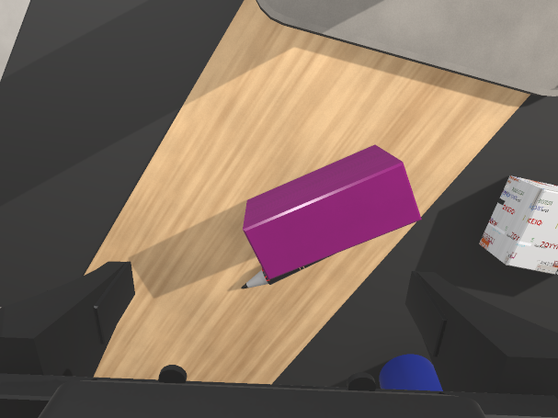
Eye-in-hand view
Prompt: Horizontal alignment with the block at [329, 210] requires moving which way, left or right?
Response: Easy: right.

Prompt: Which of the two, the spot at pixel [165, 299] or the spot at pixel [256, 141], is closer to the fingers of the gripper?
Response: Closest is the spot at pixel [256, 141].

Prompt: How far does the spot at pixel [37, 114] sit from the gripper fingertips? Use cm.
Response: The fingertips are 25.2 centimetres from the spot at pixel [37, 114].

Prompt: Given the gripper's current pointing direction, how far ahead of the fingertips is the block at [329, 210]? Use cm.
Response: 11.6 centimetres more.

